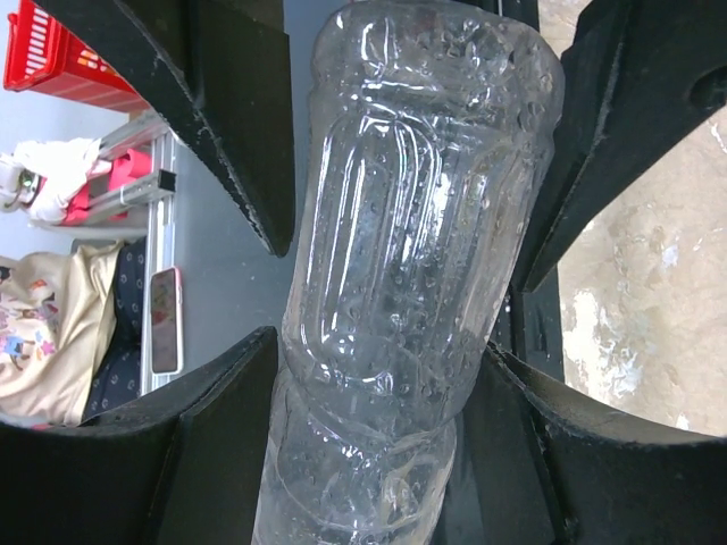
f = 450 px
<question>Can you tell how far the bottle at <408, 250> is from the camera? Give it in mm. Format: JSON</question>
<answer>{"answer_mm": 91}</answer>
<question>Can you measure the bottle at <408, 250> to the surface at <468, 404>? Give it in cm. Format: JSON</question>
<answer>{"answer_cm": 4.7}</answer>
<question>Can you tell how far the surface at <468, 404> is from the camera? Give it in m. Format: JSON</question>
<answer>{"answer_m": 0.113}</answer>
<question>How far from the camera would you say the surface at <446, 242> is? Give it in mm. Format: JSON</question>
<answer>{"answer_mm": 91}</answer>
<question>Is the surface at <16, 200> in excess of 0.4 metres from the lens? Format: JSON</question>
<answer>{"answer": true}</answer>
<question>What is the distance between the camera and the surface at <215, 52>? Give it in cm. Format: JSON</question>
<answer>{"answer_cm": 9.2}</answer>
